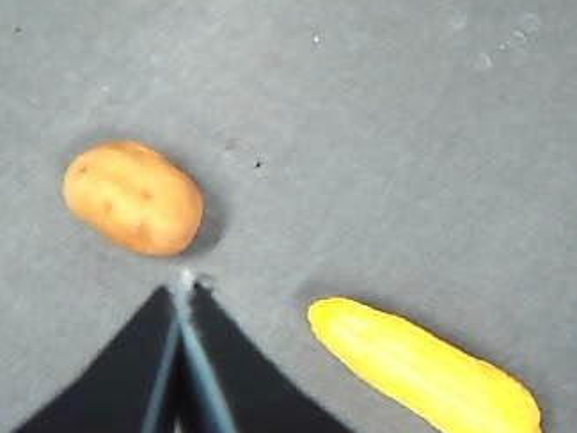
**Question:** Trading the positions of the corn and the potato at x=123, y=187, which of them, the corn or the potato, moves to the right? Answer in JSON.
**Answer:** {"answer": "the potato"}

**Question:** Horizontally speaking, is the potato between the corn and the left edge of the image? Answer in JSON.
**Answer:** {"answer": "yes"}

